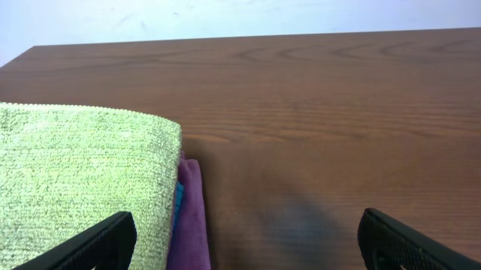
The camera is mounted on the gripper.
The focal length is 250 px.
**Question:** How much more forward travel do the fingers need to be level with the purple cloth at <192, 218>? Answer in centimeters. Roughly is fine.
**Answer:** approximately 10 cm

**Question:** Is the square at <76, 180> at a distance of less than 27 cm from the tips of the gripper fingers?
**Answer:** yes

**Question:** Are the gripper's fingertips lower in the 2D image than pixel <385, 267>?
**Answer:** no

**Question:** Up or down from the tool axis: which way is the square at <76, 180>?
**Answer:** down

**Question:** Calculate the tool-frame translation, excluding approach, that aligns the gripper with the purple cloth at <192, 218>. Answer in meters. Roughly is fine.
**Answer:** left: 0.05 m and down: 0.09 m

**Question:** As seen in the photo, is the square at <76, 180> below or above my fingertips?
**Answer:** above

